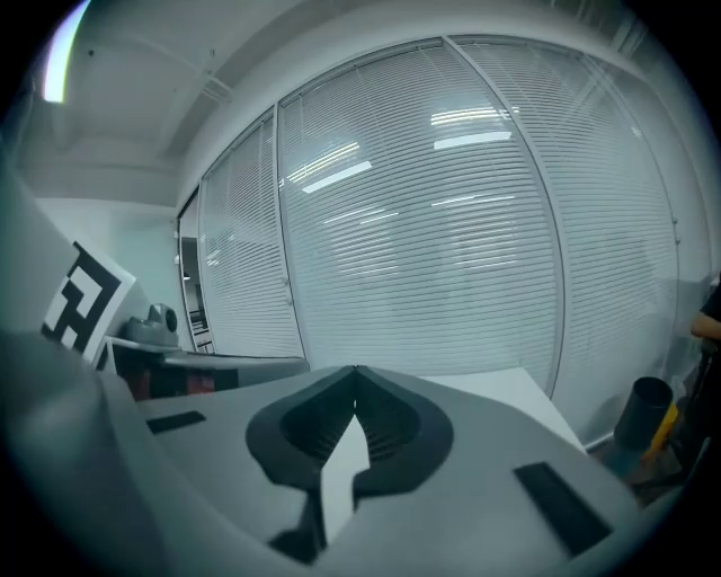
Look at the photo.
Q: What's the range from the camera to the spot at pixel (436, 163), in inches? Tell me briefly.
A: Roughly 16.6 inches from the viewpoint.
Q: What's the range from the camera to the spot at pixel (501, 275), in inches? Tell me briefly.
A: Roughly 16.1 inches from the viewpoint.
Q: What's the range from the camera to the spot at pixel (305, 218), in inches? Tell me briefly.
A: Roughly 24.0 inches from the viewpoint.
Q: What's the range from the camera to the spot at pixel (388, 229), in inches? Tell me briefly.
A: Roughly 20.0 inches from the viewpoint.
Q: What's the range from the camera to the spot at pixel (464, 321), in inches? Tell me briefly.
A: Roughly 18.3 inches from the viewpoint.
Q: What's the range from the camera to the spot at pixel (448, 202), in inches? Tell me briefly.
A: Roughly 17.0 inches from the viewpoint.
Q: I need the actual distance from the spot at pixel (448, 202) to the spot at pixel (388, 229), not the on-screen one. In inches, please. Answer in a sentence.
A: I'd say 7.8 inches.
